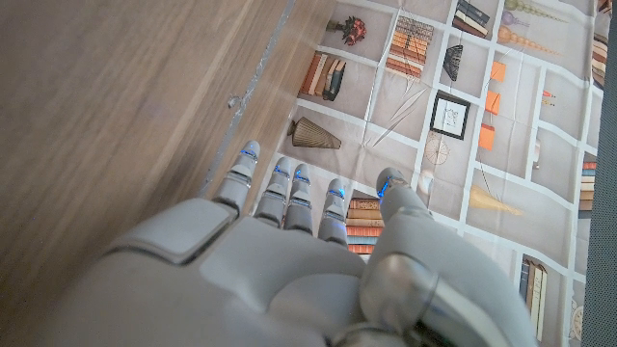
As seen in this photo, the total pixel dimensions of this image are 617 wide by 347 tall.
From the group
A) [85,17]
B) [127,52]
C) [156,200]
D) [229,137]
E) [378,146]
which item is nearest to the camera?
[85,17]

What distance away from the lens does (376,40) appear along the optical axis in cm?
60.7

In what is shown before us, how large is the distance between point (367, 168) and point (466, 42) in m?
0.468

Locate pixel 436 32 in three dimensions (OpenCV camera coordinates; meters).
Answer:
(0.359, -0.400, 0.623)

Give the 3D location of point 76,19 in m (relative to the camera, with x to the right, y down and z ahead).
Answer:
(-0.091, -0.057, 0.083)

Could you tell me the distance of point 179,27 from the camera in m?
0.130

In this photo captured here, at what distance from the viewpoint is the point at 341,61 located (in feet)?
1.927

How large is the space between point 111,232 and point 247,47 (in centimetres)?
18.7

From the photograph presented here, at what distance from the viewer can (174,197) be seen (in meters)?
0.185

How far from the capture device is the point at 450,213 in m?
0.538

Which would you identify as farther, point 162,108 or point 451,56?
point 451,56

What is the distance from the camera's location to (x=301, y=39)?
411mm

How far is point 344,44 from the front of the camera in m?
0.601

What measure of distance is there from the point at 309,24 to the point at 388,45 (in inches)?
11.03

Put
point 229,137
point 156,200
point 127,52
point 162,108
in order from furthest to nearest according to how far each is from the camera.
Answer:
point 229,137 → point 156,200 → point 162,108 → point 127,52

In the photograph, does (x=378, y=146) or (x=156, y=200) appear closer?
(x=156, y=200)

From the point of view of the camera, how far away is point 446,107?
22.95 inches

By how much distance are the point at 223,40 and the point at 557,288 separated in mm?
856

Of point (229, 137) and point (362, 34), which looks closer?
point (229, 137)

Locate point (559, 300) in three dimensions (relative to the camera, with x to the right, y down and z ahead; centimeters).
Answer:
(61.6, 27.5, 53.5)

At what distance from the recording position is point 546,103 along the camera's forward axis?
611mm

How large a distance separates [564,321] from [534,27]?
0.759 meters

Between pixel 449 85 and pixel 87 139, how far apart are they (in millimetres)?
729
